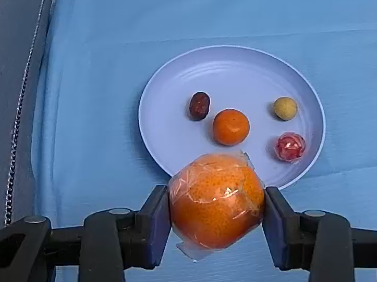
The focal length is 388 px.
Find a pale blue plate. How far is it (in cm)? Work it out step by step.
Position in the image: (173, 82)
Opposite edges: (138, 104), (326, 124)
Size in pixels = √((326 − 138)² + (124 − 104)²) = 189 px
Real size ≈ 20.4 cm
Distance = focal length × real size / size in pixels = 388 × 20.4 / 189 = 41.9 cm
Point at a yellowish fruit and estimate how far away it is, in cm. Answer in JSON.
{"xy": [284, 108], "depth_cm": 42.3}
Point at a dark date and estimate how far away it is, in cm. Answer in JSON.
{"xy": [200, 106], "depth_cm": 41.6}
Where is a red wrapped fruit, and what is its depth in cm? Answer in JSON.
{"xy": [291, 147], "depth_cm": 38.6}
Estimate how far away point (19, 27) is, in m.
0.400
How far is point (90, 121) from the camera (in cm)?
41.1
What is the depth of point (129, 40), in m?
0.497
